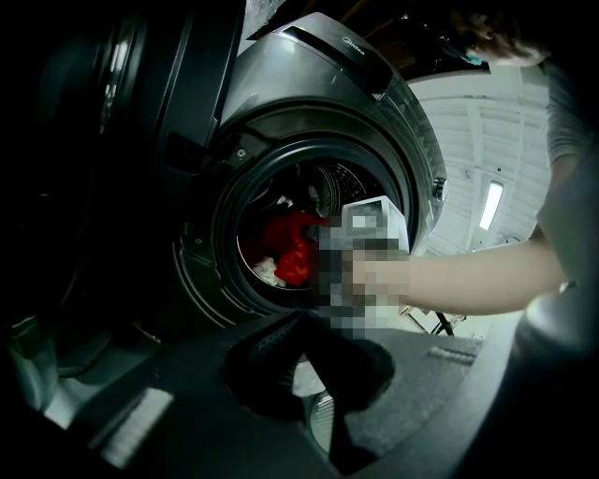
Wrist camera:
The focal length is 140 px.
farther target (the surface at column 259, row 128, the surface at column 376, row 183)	the surface at column 376, row 183
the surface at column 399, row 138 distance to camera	187 mm
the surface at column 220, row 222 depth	185 mm
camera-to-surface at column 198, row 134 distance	86 mm
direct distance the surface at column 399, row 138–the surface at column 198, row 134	292 mm
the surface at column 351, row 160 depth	197 mm
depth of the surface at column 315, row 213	681 mm
